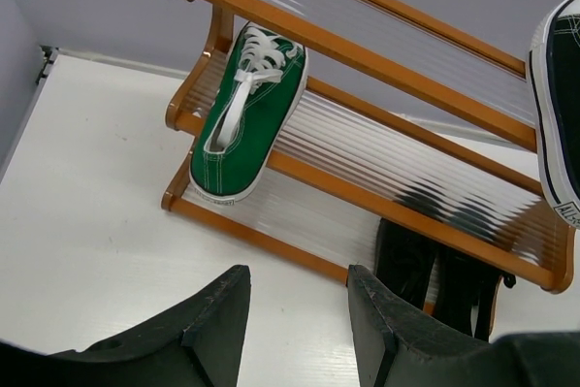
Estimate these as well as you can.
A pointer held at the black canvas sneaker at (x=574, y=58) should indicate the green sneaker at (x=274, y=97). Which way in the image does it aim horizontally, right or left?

Left.

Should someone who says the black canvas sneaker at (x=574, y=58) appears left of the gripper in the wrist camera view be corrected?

Yes.

